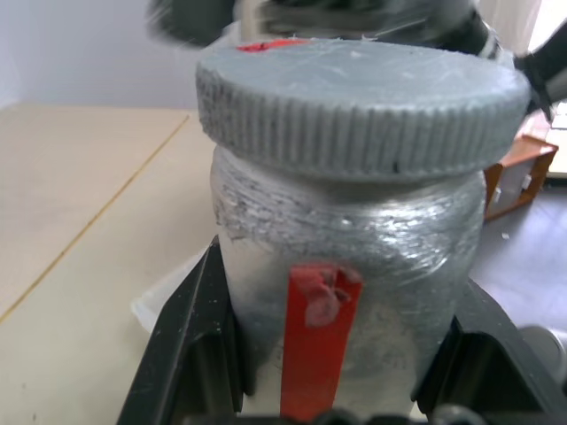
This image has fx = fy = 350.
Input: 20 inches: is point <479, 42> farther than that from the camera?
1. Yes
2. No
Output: 2
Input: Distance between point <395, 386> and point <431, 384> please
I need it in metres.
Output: 0.009 metres
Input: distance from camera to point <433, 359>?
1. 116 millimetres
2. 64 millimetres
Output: 2
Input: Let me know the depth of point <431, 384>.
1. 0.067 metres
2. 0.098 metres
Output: 1
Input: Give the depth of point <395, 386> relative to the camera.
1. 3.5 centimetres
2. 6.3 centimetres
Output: 2
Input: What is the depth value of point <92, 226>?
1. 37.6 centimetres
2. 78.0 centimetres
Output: 1
